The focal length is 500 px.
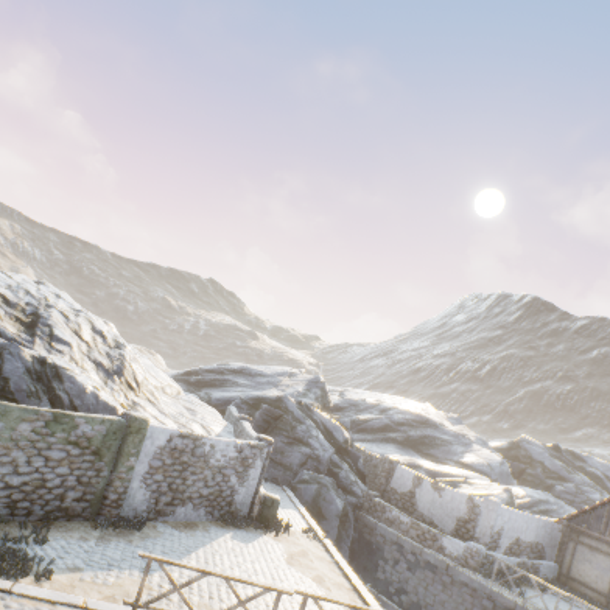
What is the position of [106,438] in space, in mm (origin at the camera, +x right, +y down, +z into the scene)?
(-5728, 3908, 13682)

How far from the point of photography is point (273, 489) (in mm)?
24953

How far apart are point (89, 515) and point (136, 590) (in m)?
3.82

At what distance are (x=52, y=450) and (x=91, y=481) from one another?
159 centimetres

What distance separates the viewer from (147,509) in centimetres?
1490

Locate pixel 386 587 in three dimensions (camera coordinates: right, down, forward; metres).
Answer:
(3.88, 13.76, 23.20)

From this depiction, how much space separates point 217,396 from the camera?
32.6m

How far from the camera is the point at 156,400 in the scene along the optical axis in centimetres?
2291

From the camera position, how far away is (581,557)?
2350 cm

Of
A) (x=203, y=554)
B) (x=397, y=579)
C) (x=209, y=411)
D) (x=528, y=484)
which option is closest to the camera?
(x=203, y=554)

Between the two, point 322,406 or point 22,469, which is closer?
point 22,469

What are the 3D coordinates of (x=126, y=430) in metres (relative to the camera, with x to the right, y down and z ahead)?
(-5.27, 3.77, 14.06)

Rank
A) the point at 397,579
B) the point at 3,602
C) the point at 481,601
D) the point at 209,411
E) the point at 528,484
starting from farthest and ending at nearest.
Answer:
the point at 528,484 > the point at 209,411 > the point at 397,579 > the point at 481,601 > the point at 3,602

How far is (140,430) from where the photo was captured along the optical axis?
47.0 ft

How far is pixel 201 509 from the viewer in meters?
16.5

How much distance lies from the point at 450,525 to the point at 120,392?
54.6 ft

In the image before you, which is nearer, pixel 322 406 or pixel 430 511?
pixel 430 511

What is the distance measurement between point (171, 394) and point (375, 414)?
55.4 ft

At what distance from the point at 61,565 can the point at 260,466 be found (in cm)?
876

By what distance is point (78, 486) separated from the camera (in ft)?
43.3

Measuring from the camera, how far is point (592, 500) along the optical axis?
38.0m

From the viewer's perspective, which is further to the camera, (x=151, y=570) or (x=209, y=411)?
(x=209, y=411)

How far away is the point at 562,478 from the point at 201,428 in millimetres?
31733
